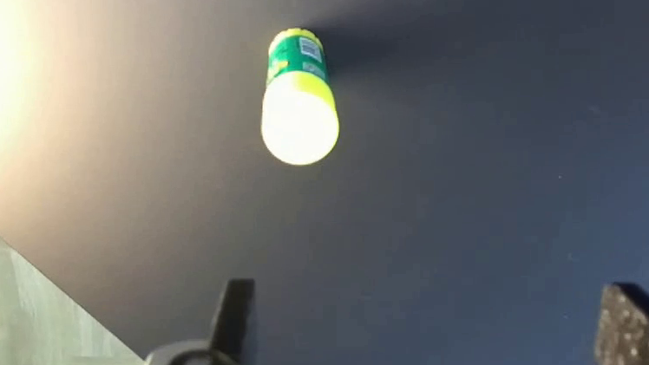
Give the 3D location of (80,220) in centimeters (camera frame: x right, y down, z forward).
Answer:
(-15.3, 2.4, 39.5)

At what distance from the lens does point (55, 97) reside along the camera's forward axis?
1.189 ft

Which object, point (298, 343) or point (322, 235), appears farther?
point (298, 343)

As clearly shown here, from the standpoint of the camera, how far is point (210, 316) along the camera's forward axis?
43.2cm

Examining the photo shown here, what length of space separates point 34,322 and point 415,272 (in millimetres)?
1133

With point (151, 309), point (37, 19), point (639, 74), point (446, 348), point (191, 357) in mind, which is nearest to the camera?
point (191, 357)

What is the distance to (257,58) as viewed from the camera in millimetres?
360

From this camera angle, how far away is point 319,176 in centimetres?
39.2

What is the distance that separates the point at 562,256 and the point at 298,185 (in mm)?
184

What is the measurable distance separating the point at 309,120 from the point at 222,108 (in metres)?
0.125

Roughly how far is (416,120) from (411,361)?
186 millimetres

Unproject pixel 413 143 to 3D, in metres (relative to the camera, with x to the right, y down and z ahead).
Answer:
(0.053, -0.023, 0.386)

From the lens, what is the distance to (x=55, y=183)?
384 millimetres

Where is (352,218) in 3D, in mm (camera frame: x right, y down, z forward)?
(18, 24, 406)

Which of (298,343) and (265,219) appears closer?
(265,219)

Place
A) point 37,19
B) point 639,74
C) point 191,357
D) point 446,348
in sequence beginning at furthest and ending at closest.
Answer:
point 446,348 > point 639,74 > point 37,19 > point 191,357

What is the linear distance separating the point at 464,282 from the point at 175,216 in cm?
19.7

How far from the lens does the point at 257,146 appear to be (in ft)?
1.251

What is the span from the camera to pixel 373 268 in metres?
0.422

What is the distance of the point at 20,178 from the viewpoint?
0.381 m

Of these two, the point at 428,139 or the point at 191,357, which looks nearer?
the point at 191,357

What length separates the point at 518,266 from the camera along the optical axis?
0.428 meters

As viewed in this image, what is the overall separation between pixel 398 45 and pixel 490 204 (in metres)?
0.119
